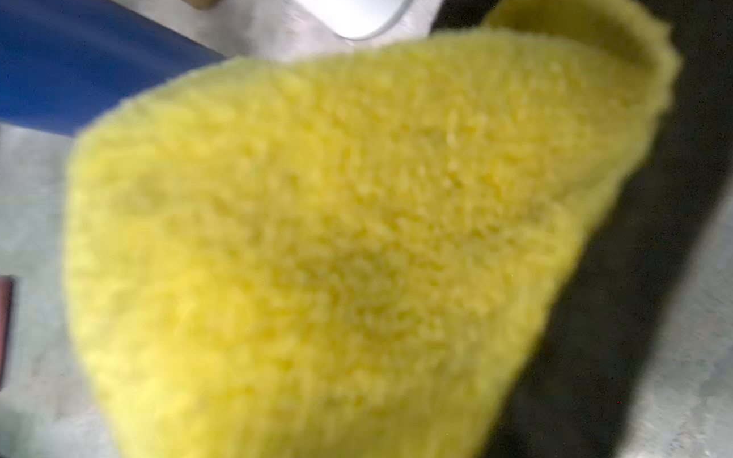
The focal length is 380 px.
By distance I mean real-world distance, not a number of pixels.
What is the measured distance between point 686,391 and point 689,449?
20mm

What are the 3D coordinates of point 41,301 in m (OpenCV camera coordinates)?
(-0.333, 0.070, 0.424)

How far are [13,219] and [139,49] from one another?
15.95 inches

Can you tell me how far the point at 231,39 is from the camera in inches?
10.94

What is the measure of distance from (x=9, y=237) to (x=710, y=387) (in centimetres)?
63.4

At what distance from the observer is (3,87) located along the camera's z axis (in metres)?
0.164

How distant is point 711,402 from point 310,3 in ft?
0.748

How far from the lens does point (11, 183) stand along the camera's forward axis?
1.556 ft

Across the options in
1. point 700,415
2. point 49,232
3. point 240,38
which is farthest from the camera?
point 49,232

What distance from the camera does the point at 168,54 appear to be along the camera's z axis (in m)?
0.203

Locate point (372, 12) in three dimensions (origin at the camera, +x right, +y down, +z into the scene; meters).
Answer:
(0.004, -0.099, 0.191)

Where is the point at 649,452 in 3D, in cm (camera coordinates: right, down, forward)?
(11.0, 8.1, 13.6)

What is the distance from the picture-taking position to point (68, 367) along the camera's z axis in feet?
1.272

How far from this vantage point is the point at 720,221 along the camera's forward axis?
5.06 inches

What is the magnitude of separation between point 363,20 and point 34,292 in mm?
449

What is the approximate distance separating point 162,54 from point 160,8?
162 millimetres

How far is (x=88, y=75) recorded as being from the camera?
18.0 centimetres

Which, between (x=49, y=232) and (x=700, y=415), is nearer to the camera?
(x=700, y=415)

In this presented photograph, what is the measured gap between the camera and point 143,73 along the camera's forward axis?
0.639ft

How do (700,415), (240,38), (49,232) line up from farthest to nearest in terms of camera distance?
(49,232), (240,38), (700,415)

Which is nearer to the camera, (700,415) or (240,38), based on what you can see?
(700,415)

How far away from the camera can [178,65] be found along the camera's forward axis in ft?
0.679
